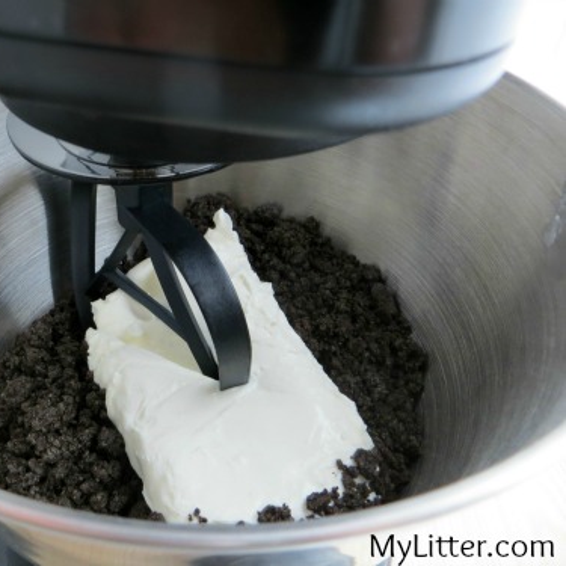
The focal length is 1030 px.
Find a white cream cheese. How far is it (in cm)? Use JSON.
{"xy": [210, 420], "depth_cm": 33.1}
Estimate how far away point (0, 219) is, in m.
0.388
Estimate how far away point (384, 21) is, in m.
0.206
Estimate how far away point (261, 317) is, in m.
0.376
